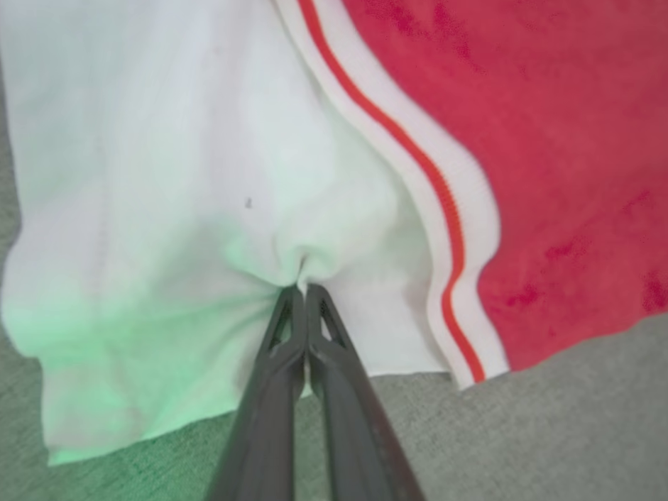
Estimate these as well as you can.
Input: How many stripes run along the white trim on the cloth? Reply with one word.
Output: One
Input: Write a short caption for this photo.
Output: A robot gripper pinches a piece of fabric lying on a grey surface.
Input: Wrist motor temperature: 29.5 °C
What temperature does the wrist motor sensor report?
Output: 29.5 °C
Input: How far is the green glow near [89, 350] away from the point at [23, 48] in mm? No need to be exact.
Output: 79
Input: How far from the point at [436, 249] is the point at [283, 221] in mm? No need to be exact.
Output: 43
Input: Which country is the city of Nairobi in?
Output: Nairobi is in Kenya.
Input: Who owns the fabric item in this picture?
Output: The photo can't show who owns it.
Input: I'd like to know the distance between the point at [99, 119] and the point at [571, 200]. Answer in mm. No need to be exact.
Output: 133
